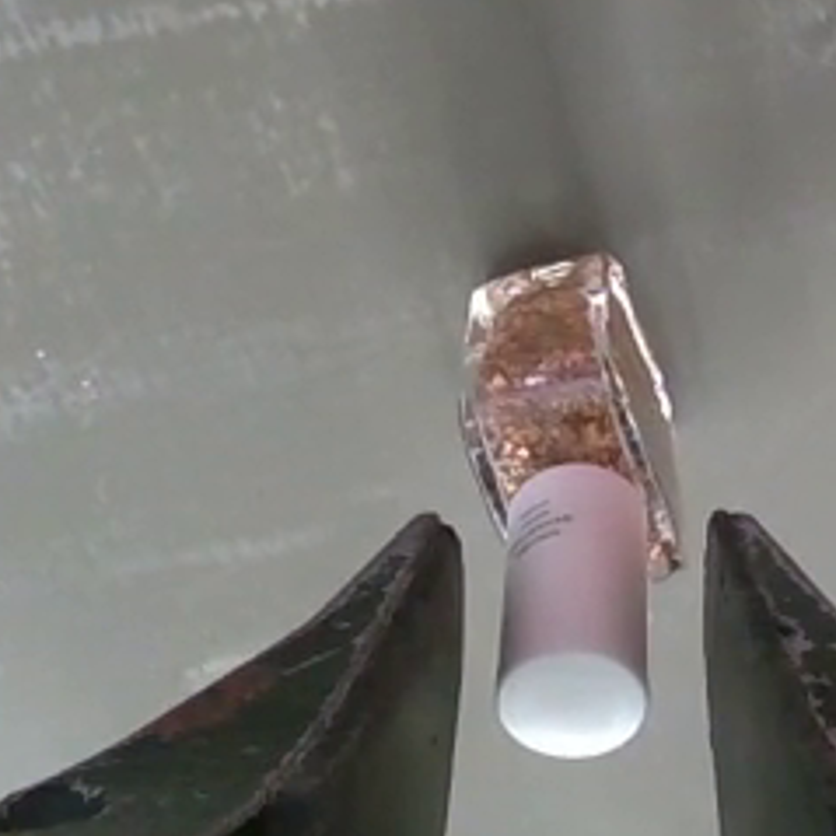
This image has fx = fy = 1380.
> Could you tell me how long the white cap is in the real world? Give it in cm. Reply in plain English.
Lengthwise, the white cap comes in at around 3.2 cm.
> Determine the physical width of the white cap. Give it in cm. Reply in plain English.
From the image, the width of the white cap is estimated at 1.4 cm.
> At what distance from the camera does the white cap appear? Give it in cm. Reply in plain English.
The camera sees the white cap at a depth of 13.9 cm.
